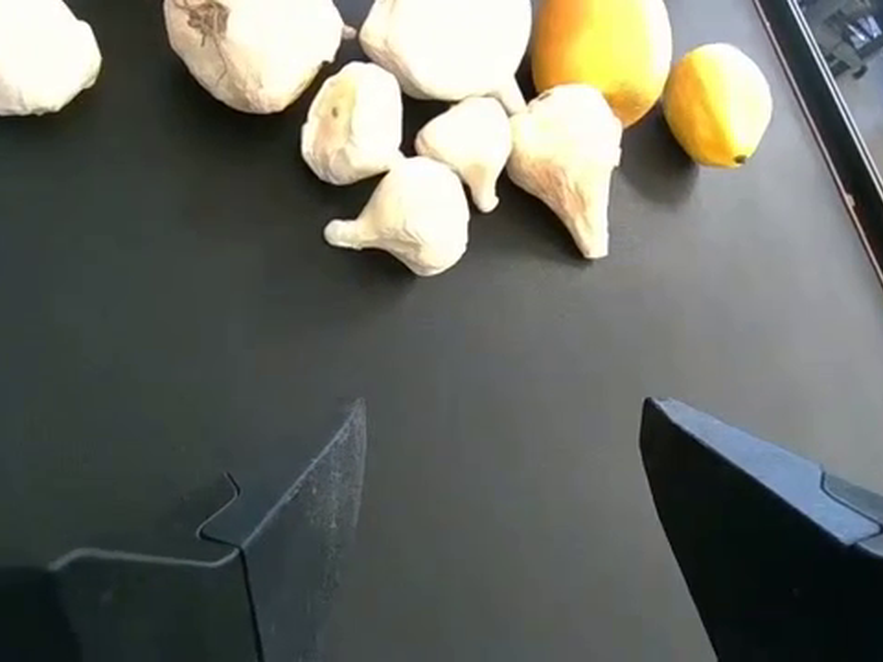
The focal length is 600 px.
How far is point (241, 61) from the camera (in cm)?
15.3
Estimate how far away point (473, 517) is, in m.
0.179
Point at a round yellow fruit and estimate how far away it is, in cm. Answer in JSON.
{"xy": [602, 46], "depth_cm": 23.6}
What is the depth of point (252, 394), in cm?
15.5
